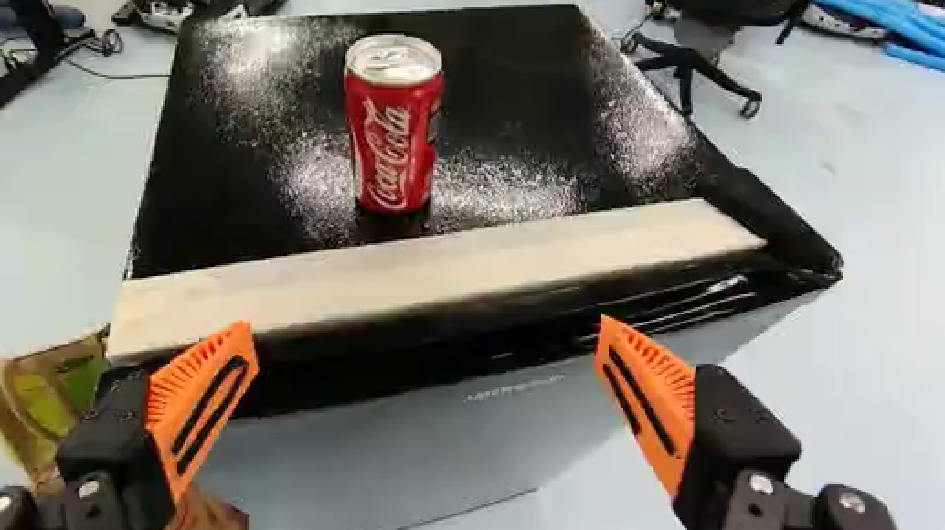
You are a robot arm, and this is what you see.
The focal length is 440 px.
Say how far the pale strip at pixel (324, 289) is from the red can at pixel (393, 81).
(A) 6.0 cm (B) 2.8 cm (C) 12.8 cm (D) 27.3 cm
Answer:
C
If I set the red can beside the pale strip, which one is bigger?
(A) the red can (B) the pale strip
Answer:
B
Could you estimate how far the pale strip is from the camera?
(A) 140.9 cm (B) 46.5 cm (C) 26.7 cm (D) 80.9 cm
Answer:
C
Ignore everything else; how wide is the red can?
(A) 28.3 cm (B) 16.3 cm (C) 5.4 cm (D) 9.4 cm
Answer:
C
